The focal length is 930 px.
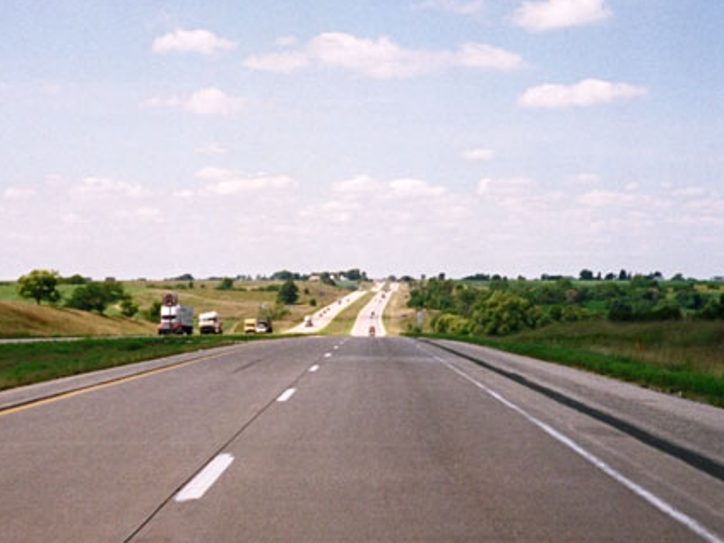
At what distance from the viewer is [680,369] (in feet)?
84.0

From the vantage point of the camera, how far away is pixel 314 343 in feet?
181

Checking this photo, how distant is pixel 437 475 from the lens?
9391 millimetres

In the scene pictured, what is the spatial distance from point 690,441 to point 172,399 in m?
9.60

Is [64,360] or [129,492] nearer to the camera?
[129,492]

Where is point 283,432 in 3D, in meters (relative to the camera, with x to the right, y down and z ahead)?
(-1.07, 2.19, 12.64)

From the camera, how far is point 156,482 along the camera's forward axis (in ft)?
29.1

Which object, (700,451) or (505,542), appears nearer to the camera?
(505,542)

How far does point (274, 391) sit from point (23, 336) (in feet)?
195

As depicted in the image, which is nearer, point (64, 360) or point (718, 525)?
point (718, 525)

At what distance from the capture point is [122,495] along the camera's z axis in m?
8.20

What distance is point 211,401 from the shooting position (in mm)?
17095

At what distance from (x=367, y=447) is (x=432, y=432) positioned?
5.90 ft

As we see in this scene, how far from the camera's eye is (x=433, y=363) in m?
31.4

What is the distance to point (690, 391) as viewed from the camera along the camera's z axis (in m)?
18.9

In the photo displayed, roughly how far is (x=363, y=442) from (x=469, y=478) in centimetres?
275

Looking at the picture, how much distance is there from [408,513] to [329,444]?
13.5 ft

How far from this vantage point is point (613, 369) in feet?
84.2

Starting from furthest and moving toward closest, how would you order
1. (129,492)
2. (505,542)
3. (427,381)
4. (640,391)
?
(427,381), (640,391), (129,492), (505,542)

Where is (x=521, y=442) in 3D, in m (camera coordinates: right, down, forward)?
(2.03, 2.18, 11.81)

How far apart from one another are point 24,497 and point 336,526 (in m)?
2.94

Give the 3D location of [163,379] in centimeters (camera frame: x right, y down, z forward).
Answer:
(-491, 268, 2310)

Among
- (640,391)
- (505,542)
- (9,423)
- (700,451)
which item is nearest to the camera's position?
(505,542)
